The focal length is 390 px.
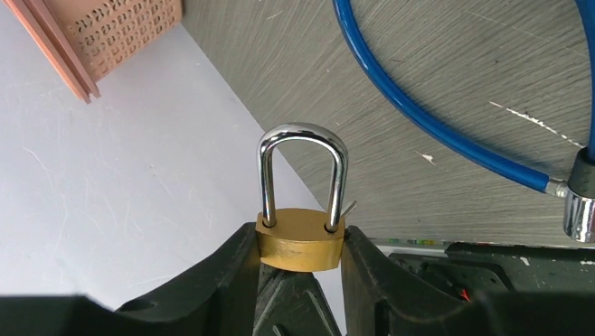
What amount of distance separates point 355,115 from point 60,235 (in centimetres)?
50.0

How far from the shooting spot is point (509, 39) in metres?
0.220

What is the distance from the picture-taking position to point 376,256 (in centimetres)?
10.6

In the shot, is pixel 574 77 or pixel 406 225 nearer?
pixel 574 77

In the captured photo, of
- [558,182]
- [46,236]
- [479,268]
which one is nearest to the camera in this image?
[558,182]

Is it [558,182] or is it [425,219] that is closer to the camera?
[558,182]

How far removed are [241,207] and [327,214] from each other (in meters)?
0.570

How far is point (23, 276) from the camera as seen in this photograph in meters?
0.582

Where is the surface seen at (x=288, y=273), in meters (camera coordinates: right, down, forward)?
(-0.003, 0.042, 0.153)

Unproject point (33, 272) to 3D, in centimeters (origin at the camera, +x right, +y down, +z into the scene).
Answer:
(-39.8, 15.8, 58.7)

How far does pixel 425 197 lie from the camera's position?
38.7 cm

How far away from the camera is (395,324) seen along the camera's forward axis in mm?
60

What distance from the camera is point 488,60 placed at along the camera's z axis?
0.238m

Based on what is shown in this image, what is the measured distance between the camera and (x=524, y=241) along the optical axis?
0.312 m

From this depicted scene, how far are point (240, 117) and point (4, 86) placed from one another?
1.189ft

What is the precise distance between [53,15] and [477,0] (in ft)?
1.330

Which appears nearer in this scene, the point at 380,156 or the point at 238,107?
the point at 380,156

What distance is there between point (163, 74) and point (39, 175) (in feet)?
0.829

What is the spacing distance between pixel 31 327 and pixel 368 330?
0.070 metres

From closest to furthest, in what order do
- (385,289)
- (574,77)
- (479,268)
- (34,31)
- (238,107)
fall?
(385,289) → (574,77) → (479,268) → (34,31) → (238,107)

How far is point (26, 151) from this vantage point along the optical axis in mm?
609

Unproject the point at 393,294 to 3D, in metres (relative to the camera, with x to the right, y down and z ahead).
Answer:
(0.020, 0.026, 0.079)

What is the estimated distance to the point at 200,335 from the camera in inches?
2.58
